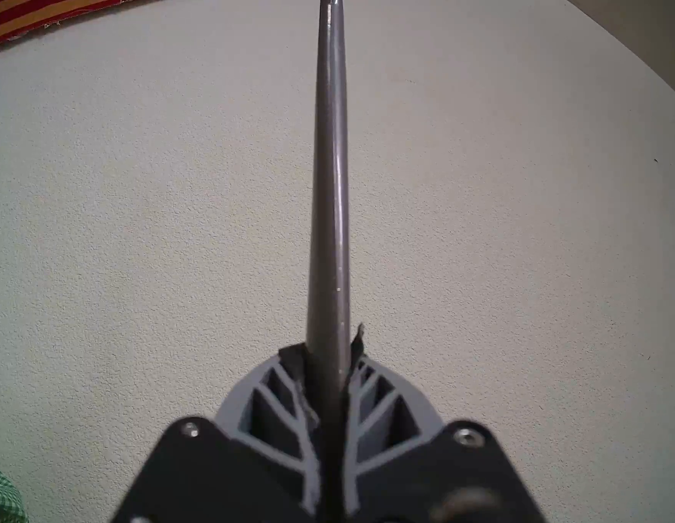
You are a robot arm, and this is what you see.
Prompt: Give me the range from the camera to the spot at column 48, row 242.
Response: 40.5 cm

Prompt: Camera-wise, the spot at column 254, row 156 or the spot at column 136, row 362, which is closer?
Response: the spot at column 136, row 362

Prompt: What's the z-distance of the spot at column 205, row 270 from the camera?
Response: 44.3 cm

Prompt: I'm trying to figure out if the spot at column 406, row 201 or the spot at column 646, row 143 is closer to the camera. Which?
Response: the spot at column 406, row 201

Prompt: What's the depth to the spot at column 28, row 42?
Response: 54.1 cm

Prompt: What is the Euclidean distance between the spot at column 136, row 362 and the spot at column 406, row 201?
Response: 43.0 cm

